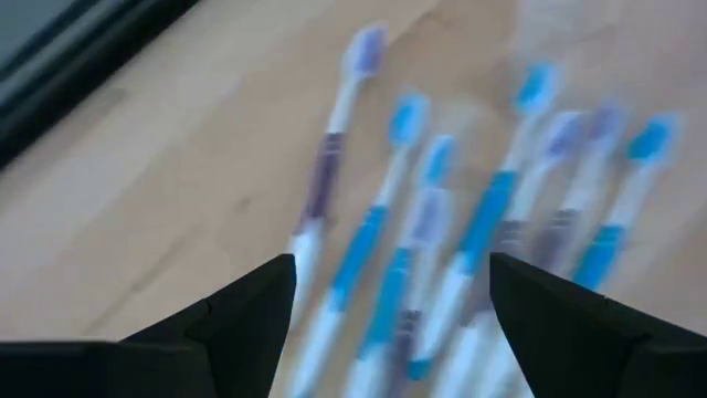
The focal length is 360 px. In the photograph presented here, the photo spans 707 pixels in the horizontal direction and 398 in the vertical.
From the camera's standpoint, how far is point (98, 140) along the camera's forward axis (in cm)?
22.0

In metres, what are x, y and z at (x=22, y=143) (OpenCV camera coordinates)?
(-0.207, -0.037, 0.220)

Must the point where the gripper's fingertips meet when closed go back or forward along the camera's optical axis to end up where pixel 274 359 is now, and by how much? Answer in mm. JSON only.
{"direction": "back", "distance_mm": 21}

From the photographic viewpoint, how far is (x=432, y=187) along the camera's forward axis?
0.626 feet

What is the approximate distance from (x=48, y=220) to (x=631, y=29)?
36.4cm

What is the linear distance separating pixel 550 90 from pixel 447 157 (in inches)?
2.75

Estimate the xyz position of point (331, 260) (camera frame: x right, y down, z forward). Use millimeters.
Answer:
(-13, 31, 195)

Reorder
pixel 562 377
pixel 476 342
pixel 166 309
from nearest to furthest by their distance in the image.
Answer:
1. pixel 562 377
2. pixel 476 342
3. pixel 166 309

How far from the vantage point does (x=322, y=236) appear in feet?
0.649

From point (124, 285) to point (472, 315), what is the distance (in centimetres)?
19.3

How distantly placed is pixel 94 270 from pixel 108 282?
1.2 cm

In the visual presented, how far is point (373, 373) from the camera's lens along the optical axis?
179 millimetres

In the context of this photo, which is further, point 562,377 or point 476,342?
point 476,342

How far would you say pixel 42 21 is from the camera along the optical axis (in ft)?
0.762

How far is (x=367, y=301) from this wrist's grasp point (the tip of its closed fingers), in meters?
0.084

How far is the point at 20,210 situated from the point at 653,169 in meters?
0.367

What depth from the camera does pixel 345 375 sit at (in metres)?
0.182

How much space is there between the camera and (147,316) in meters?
0.199

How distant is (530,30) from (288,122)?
0.154 meters

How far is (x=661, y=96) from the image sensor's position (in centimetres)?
20.0

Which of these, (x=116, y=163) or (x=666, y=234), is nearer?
(x=666, y=234)

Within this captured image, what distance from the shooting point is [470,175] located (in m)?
0.197

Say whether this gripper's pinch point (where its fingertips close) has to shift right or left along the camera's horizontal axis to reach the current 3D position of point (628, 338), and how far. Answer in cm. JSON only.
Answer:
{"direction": "right", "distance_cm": 3.5}

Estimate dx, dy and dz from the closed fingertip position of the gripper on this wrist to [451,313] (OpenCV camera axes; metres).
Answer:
(0.038, 0.037, 0.071)

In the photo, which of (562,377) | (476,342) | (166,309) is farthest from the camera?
(166,309)

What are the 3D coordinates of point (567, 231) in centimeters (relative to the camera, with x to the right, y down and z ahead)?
(11.0, 1.5, 18.6)
